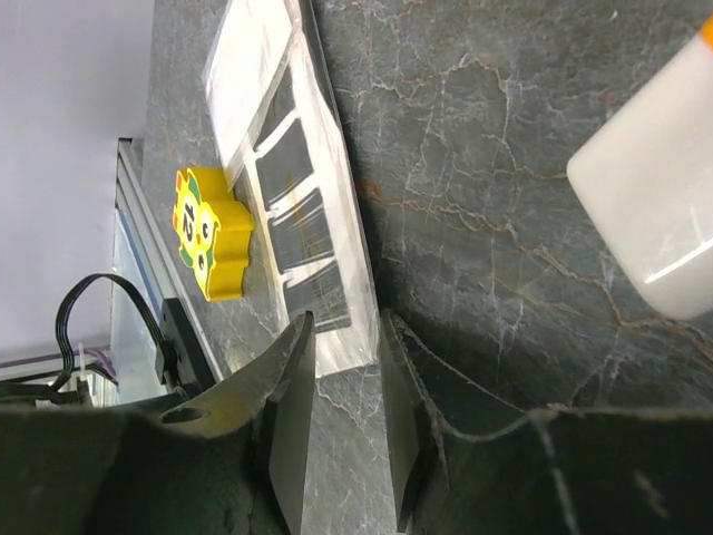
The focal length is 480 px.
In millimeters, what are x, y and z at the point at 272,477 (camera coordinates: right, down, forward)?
(-12, 30, 70)

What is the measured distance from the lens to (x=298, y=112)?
18.1cm

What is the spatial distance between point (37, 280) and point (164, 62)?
1.082 ft

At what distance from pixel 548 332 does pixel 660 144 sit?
0.050m

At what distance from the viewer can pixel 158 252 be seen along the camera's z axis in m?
0.389

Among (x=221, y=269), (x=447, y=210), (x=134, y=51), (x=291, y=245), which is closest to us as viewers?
(x=447, y=210)

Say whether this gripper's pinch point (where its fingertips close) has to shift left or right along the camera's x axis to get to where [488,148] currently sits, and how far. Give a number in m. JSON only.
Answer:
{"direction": "right", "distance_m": 0.035}

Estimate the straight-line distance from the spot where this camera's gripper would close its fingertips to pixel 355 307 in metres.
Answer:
0.012

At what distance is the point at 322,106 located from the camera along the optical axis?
0.533 ft

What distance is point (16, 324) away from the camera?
0.543 m

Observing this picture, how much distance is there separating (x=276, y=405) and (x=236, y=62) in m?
0.188

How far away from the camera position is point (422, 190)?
137 mm

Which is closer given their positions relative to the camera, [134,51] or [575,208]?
[575,208]

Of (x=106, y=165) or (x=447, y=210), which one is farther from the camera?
(x=106, y=165)

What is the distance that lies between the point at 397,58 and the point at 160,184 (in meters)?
0.274

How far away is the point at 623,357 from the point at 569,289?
0.017 metres

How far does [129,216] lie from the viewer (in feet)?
1.518

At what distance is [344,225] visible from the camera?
0.531 feet

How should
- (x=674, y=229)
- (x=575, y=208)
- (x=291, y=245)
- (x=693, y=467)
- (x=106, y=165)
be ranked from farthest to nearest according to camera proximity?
1. (x=106, y=165)
2. (x=291, y=245)
3. (x=575, y=208)
4. (x=674, y=229)
5. (x=693, y=467)

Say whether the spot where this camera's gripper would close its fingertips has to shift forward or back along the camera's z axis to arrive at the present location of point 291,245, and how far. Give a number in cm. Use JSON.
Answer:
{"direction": "forward", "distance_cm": 5.0}

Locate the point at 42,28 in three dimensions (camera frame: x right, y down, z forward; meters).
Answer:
(-0.252, -0.192, 0.382)

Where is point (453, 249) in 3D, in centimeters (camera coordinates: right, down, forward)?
(2.6, -0.5, 12.9)

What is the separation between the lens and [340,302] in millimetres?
169

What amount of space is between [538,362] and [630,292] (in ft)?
0.088

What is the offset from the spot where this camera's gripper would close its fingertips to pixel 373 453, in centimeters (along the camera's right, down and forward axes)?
(0.9, 4.8, 1.9)

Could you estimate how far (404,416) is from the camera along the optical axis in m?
0.086

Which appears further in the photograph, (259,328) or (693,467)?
(259,328)
